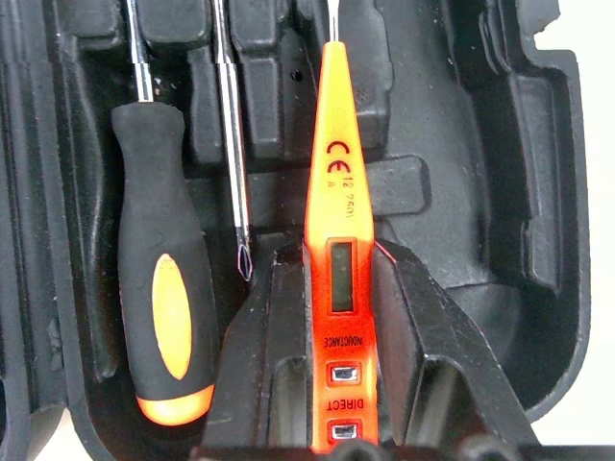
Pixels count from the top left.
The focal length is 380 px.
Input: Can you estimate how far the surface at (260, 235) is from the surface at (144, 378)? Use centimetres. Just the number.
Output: 4.7
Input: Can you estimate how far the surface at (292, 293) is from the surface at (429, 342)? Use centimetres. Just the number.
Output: 2.6
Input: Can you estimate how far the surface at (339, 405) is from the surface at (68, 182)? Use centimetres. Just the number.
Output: 8.6
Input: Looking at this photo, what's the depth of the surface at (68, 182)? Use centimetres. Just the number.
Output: 9.2
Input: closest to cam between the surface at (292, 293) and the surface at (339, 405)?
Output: surface at (292, 293)
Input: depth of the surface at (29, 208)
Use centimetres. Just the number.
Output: 8.9
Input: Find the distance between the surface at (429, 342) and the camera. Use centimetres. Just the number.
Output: 6.1
